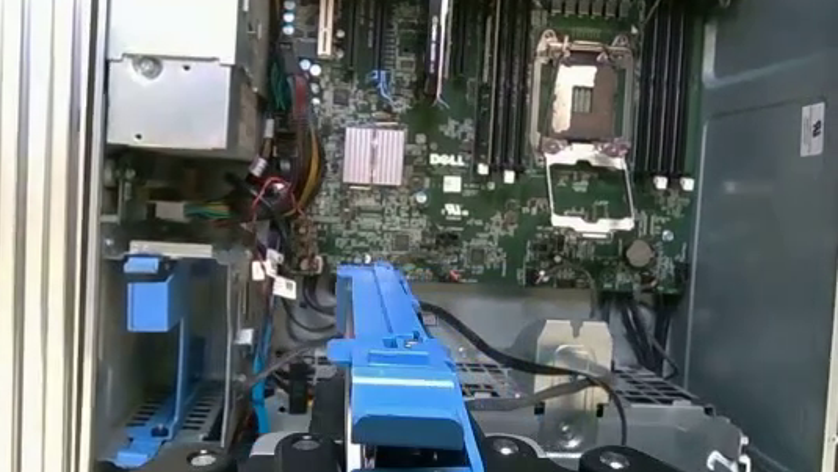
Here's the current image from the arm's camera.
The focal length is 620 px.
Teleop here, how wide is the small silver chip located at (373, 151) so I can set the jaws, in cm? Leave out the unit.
4.4
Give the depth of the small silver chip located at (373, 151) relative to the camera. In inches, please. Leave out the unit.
18.0
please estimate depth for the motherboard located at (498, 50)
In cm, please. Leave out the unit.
45.7
